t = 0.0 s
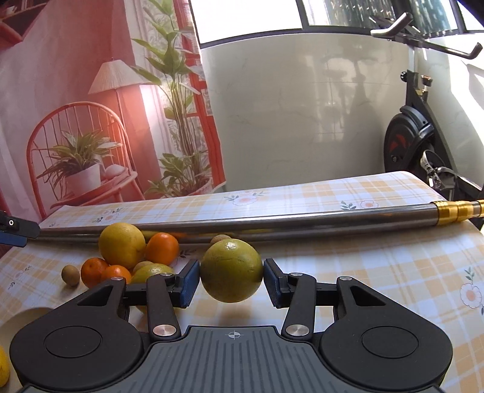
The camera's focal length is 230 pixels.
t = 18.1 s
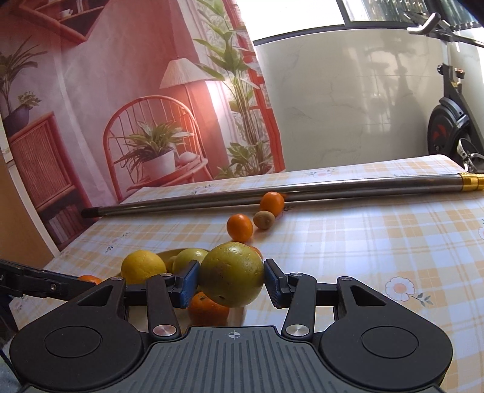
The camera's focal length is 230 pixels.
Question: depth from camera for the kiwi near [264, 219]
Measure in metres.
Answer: approximately 0.304 metres

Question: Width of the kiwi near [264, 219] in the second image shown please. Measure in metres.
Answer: approximately 0.027 metres

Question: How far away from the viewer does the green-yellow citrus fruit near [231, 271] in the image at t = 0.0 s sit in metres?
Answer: approximately 0.123 metres

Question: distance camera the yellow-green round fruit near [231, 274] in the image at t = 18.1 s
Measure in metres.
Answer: approximately 0.117 metres

